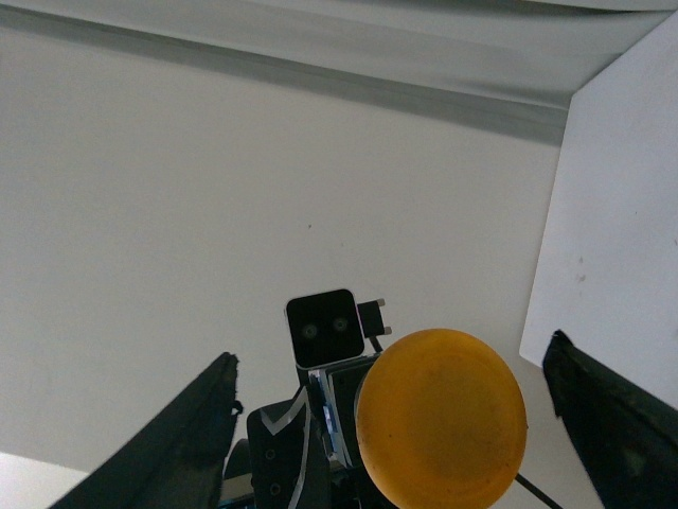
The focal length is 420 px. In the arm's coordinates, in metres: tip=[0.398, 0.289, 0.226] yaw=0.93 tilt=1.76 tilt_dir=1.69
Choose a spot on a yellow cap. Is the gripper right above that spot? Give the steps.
Yellow cap: pixel (440, 419)
Spot straight below the gripper: (380, 356)
Offset right in the image ≈ -0.010 m (as if seen from straight overhead; perspective puts the point's pixel right of the landing spot)
Offset up in the image ≈ -0.009 m
Image right, in the arm's axes = (cos(yaw), sin(yaw)) = (cos(0.93), sin(0.93)) = (0.598, 0.802)
Image up, in the arm's axes = (-sin(yaw), cos(yaw)) = (-0.802, 0.598)
Move = offset right × image right + offset up × image up = -0.010 × (0.598, 0.802) + (-0.009) × (-0.802, 0.598) = (0.001, -0.013) m
New position = tip + move = (0.398, 0.289) + (0.001, -0.013) = (0.399, 0.276) m
Distance to move = √(0.001² + (-0.013)²) = 0.013 m
Lined up (within 0.02 m)? 0.013 < 0.02, so yes
